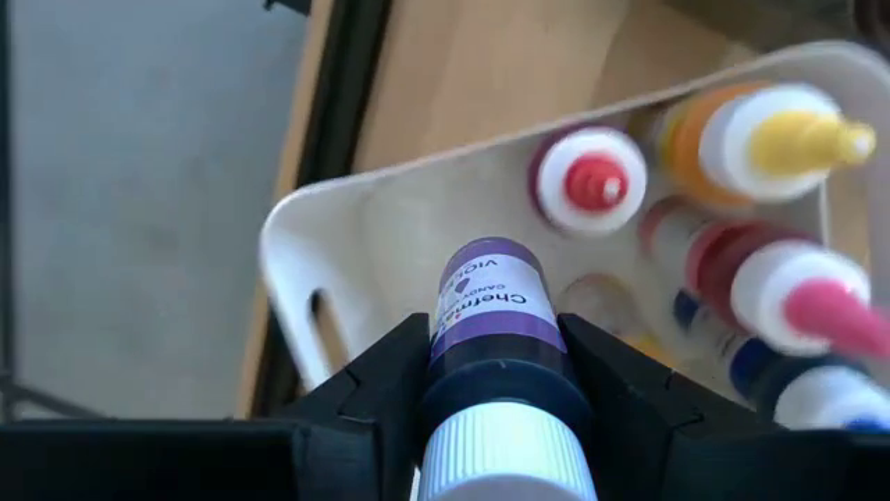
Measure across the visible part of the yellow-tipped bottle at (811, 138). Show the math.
True span: about 1.3 cm
Edges: (811, 112), (811, 173)
Span in the image = 173 - 112 = 61 px
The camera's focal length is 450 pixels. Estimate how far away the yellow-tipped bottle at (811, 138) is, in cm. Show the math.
Distance = focal length * true span / span in the image = 450 * 1.3 / 61 = 9.6 cm
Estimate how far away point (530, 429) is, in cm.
6.0
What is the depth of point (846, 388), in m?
0.123
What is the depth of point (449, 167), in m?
0.218
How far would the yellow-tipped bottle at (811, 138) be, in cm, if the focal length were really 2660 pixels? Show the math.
Distance = focal length * true span / span in the image = 2660 * 1.3 / 61 = 56.7 cm
